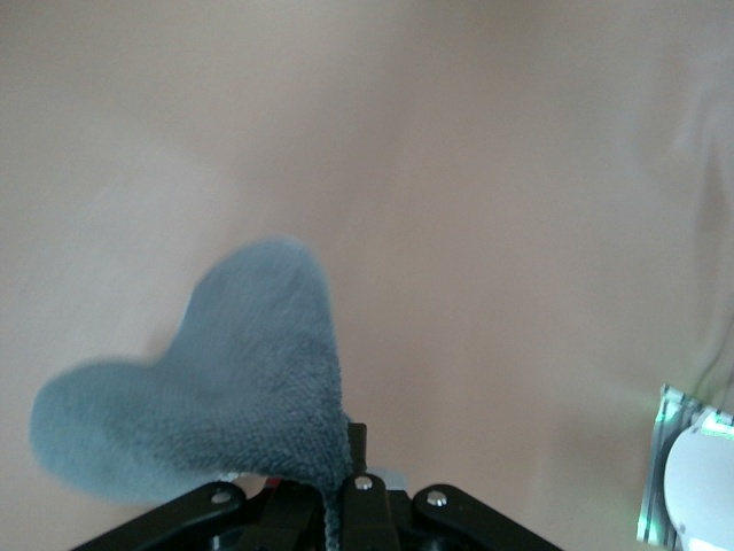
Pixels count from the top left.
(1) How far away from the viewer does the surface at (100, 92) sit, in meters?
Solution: roughly 0.357 m
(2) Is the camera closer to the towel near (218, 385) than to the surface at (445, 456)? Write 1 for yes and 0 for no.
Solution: 1
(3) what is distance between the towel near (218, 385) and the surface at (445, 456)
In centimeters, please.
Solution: roughly 34.5 cm
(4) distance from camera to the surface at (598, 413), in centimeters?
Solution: roughly 54.1 cm
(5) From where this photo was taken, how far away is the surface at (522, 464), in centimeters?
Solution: roughly 48.6 cm
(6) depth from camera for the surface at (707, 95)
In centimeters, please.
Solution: roughly 71.8 cm
